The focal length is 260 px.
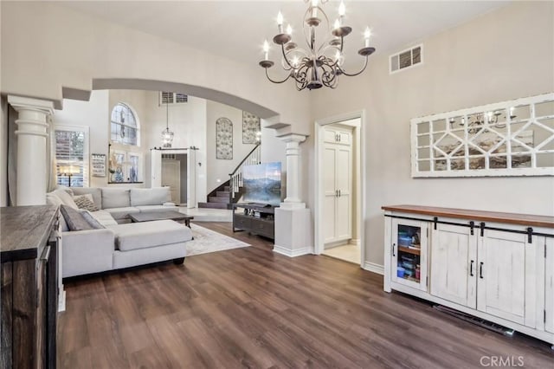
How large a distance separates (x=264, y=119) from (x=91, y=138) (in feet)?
20.6

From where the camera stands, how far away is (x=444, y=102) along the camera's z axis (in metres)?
2.96

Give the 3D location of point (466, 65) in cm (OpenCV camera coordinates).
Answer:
(200, -126, 279)

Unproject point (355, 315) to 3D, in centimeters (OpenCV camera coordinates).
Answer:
(72, 121, 243)

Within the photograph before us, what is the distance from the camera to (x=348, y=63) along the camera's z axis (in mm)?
3865

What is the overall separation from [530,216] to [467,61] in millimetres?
1665

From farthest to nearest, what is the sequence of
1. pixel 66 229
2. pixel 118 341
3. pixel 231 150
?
pixel 231 150, pixel 66 229, pixel 118 341

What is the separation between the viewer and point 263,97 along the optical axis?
4.02m

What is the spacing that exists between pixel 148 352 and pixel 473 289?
272 cm

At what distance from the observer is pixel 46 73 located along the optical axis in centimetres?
246

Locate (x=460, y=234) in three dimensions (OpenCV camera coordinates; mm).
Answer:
(1696, 459, 2436)

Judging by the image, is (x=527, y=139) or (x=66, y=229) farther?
(x=66, y=229)

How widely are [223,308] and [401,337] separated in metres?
1.58

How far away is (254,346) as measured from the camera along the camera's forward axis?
1996 millimetres

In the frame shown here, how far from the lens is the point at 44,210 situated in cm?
158

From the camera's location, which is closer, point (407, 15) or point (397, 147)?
point (407, 15)

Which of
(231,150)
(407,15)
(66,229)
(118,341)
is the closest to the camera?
(118,341)

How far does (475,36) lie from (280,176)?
341cm

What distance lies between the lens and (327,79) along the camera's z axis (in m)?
2.57

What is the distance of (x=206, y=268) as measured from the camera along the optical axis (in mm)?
3785

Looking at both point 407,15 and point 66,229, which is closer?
point 407,15

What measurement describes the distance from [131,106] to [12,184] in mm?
8522

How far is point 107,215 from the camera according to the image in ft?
18.8
